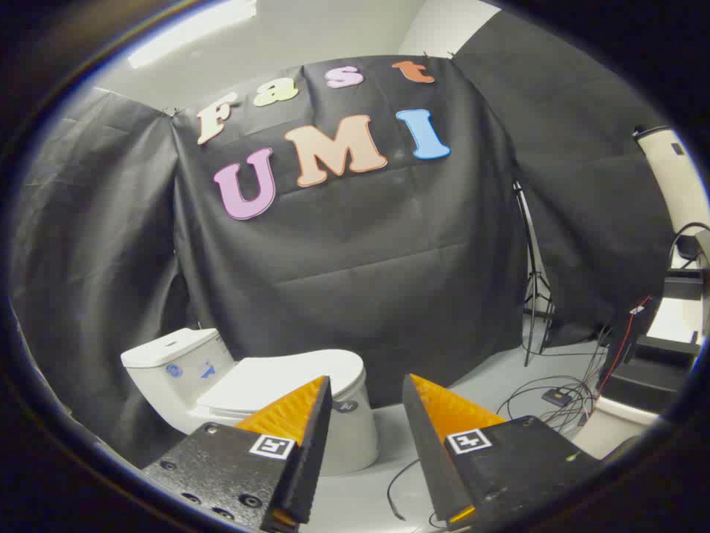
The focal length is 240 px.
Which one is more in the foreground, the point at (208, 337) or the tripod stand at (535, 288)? The point at (208, 337)
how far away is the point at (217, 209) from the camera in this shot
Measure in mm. Approx. 818 millimeters
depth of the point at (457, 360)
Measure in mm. Approx. 817 millimeters
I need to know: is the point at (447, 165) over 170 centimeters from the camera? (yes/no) No
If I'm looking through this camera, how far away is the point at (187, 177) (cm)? Approx. 81.1 centimeters
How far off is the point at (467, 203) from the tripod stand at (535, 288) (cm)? Approx. 57.8 centimeters
